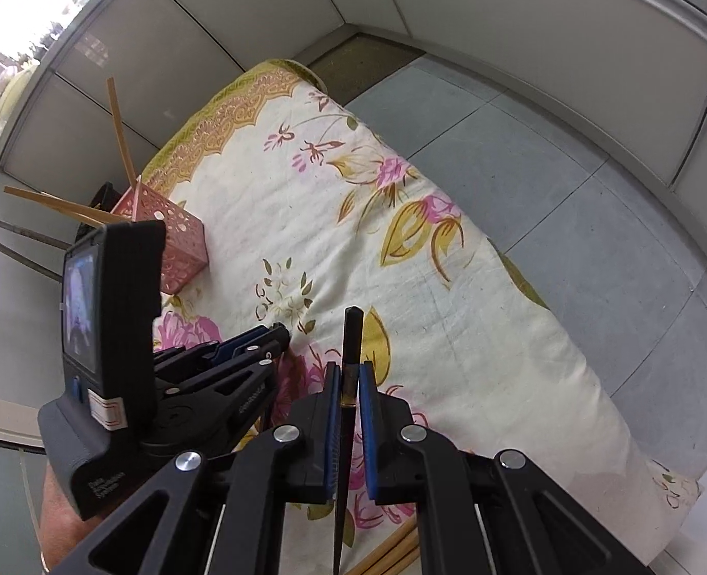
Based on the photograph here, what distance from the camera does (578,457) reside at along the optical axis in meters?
0.122

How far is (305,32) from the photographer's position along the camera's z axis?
33.01 inches

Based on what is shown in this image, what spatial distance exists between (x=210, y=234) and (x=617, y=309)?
590 mm

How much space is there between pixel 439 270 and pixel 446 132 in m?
0.561

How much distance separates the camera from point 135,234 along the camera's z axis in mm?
96

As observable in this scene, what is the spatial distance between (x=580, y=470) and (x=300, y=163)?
0.334 metres

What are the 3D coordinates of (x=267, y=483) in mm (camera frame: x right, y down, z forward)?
(-18, 41, 56)

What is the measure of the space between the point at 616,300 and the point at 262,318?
516 millimetres

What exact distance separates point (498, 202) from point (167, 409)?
22.65 inches

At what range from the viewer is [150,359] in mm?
100

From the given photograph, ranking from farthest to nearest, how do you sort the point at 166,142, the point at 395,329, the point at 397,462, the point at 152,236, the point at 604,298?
the point at 166,142, the point at 604,298, the point at 395,329, the point at 152,236, the point at 397,462

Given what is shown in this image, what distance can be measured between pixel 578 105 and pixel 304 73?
1.718ft

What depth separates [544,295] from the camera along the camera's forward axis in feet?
1.451

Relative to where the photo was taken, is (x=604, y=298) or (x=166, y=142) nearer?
(x=604, y=298)

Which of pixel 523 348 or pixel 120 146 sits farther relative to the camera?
pixel 120 146

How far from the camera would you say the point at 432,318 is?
189mm

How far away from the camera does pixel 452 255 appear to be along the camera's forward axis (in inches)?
7.73

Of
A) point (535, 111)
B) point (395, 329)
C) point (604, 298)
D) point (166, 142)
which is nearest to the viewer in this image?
point (395, 329)

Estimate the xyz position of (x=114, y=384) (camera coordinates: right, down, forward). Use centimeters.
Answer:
(-8.4, 3.4, 8.4)

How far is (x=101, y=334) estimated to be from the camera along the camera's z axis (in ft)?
0.270

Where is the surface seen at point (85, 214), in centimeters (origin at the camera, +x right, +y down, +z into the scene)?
(-28.6, -8.0, 24.1)

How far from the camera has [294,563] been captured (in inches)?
6.50
